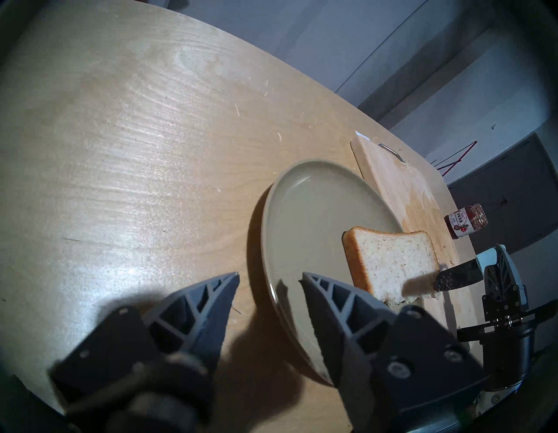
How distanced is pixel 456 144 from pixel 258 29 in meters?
2.99

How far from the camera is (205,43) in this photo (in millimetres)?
235

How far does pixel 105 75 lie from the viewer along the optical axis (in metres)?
0.14

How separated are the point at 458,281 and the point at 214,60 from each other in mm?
380

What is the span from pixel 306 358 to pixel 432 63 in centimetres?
241.9

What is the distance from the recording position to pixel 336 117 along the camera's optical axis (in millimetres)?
343

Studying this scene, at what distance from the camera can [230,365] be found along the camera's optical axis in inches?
4.34

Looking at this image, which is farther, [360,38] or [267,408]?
[360,38]

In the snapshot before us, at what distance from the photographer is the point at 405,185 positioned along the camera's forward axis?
13.39 inches

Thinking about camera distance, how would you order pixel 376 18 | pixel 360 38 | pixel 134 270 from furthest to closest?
pixel 360 38
pixel 376 18
pixel 134 270

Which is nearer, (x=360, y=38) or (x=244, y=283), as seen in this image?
(x=244, y=283)

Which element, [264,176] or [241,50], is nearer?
[264,176]

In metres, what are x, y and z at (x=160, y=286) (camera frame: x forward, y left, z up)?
(0.110, 0.062, -0.039)

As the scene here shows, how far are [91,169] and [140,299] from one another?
0.272 ft

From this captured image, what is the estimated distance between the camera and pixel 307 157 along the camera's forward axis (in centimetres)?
24.1

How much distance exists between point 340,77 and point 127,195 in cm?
178.9

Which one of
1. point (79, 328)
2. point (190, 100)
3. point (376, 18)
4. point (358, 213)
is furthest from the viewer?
point (376, 18)

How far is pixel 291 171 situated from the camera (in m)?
0.17

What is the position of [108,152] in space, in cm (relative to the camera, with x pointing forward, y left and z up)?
(12.3, 10.7, 4.0)

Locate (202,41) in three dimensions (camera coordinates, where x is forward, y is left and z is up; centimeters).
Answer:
(23.3, 9.1, 21.6)

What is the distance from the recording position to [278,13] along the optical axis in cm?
116.7

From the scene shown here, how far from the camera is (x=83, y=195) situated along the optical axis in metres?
0.10

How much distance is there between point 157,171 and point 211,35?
0.24m
